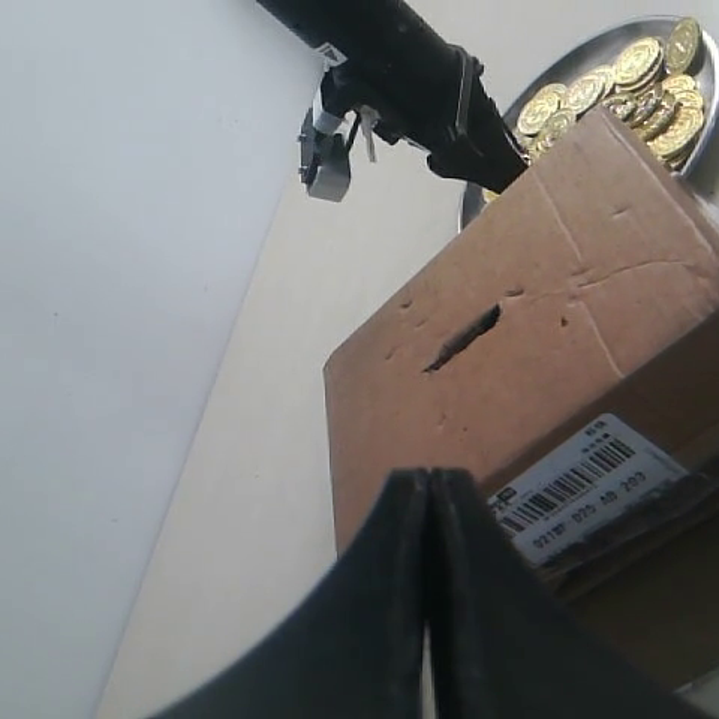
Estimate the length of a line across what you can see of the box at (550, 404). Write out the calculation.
Physical size ≈ 15.6 cm
Opposite edges: (426, 269), (663, 526)
Size in pixels = √((663 - 426)² + (526 - 269)²) = 350 px
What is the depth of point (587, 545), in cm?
29.4
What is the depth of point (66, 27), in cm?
73.8
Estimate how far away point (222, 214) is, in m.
0.823
